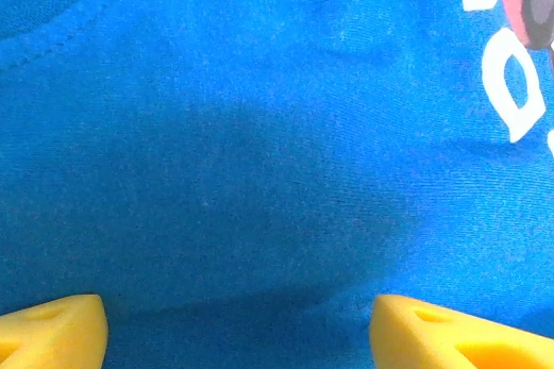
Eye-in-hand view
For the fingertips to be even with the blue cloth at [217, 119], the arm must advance 1.8 cm.
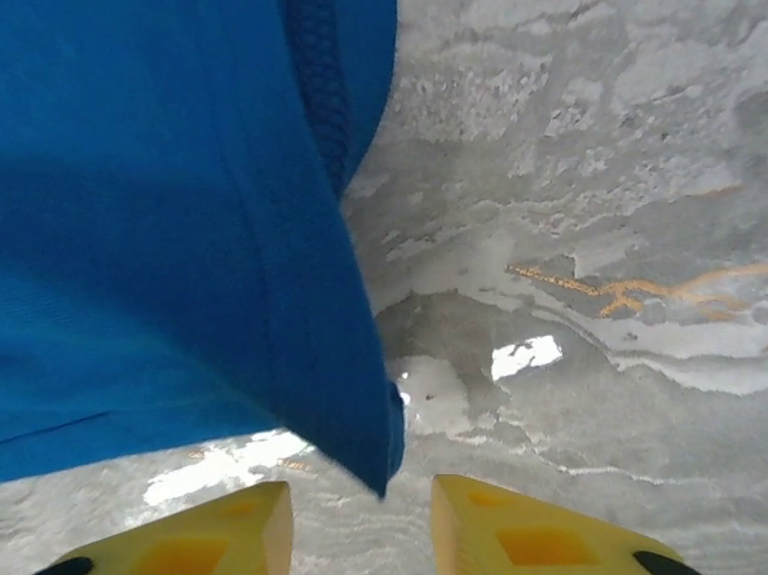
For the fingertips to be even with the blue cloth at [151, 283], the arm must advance 1.9 cm.
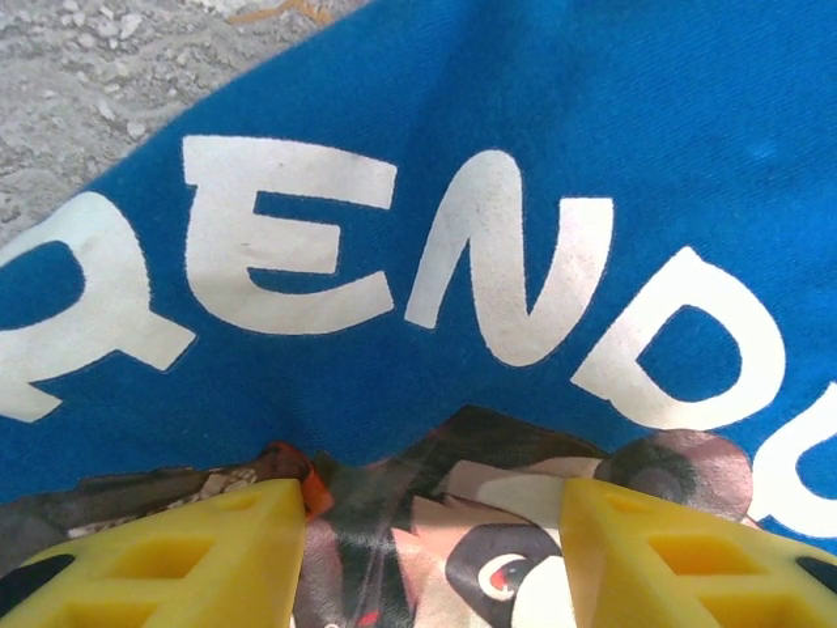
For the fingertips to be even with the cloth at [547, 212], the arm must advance 1.1 cm.
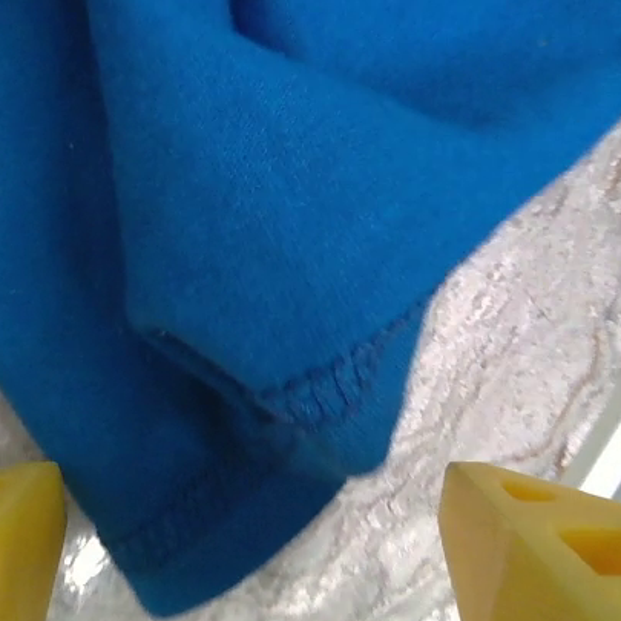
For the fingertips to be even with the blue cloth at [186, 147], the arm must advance 1.0 cm.
